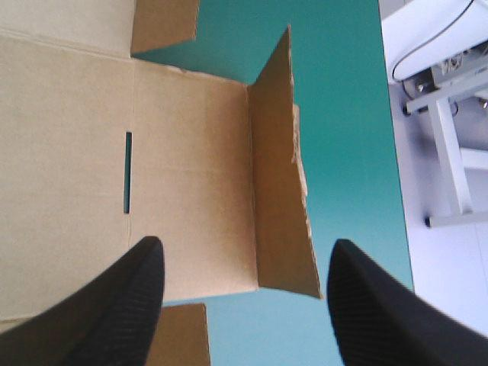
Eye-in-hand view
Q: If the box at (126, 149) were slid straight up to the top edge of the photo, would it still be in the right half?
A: No.
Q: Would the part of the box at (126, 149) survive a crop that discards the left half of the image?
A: No.
